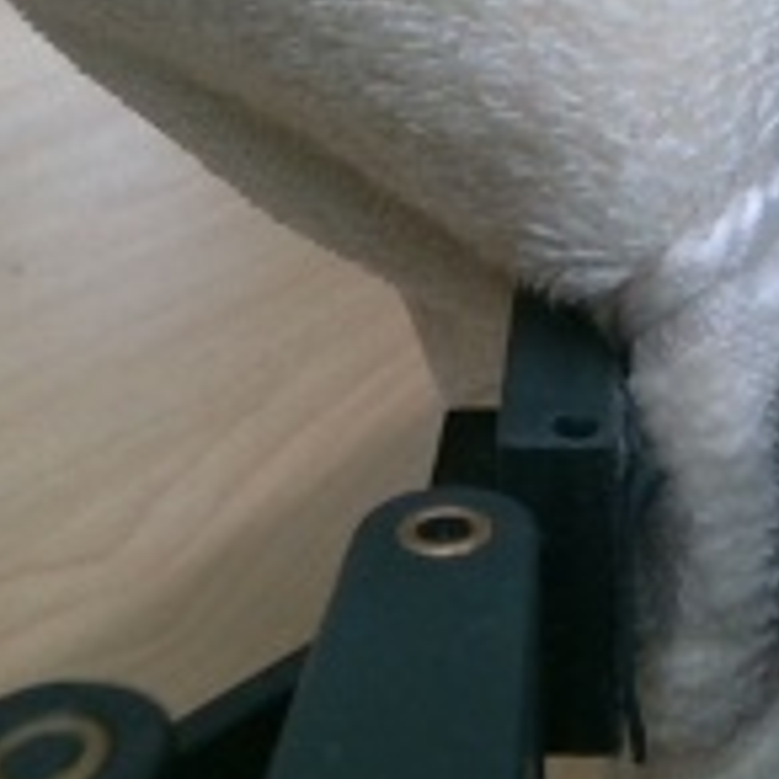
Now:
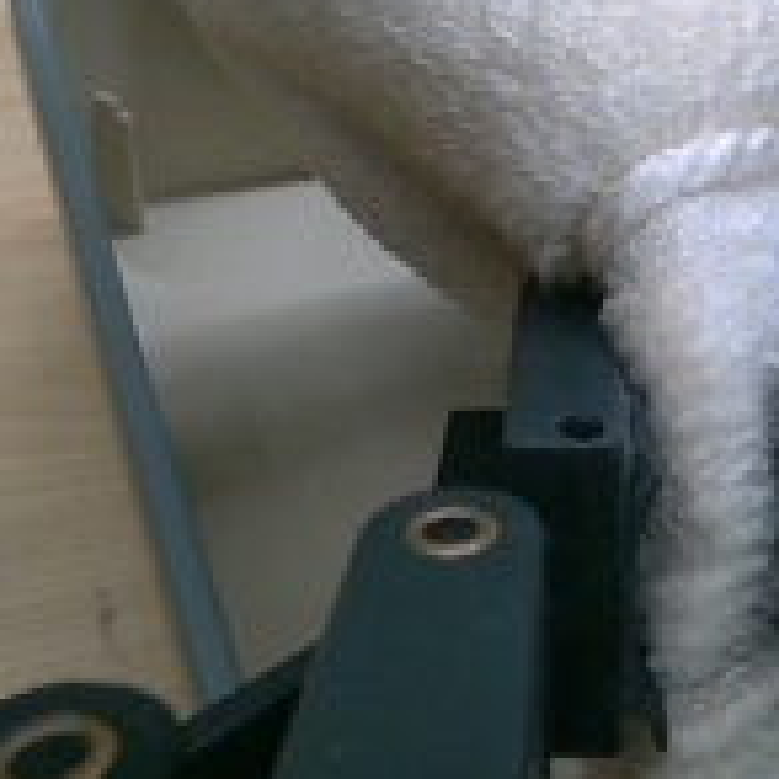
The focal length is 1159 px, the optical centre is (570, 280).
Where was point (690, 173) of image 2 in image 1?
moved
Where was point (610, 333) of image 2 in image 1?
moved
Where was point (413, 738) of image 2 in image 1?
on the gripper
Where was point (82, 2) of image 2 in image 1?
out of view
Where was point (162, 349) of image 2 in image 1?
out of view
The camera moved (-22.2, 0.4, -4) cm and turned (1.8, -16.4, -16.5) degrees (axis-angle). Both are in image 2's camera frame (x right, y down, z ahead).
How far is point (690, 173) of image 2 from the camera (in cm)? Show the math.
Match in image 1: it moved, so can't triangulate
Estimated depth ≈ 9.6 cm
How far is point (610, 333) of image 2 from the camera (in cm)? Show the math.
Match in image 1: it moved, so can't triangulate
Estimated depth ≈ 9.3 cm
